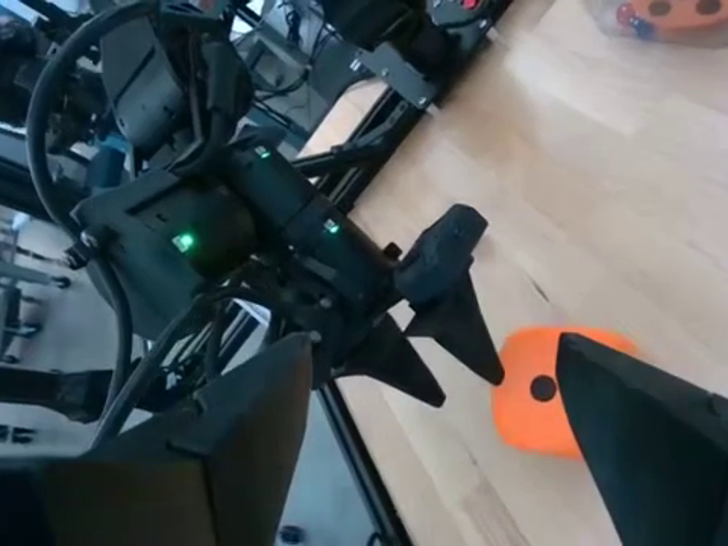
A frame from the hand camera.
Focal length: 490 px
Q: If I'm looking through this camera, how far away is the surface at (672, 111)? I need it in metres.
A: 0.379 metres
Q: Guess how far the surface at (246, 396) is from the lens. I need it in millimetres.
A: 76 millimetres
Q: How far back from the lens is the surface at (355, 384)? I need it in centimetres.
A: 53.3 centimetres
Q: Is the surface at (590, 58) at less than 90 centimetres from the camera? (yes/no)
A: yes
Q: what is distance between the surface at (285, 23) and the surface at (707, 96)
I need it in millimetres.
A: 2584 millimetres
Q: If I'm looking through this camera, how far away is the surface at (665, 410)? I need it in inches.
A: 2.7 inches
